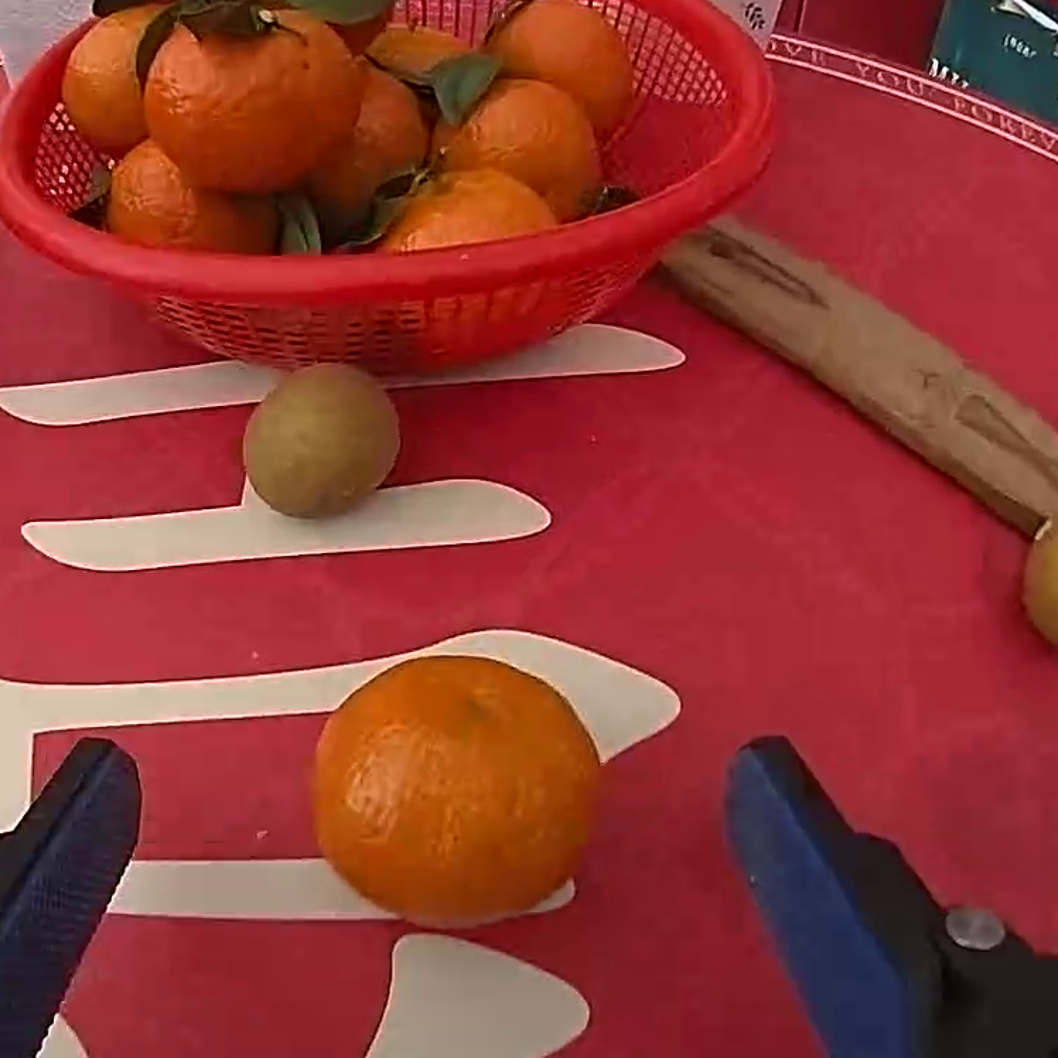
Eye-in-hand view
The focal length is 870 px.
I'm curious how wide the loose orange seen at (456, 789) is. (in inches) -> 1.4 in
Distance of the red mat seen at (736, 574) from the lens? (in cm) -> 14.9 cm
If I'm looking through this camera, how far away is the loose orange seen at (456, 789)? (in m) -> 0.097 m
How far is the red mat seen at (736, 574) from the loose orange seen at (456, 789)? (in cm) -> 7.7 cm
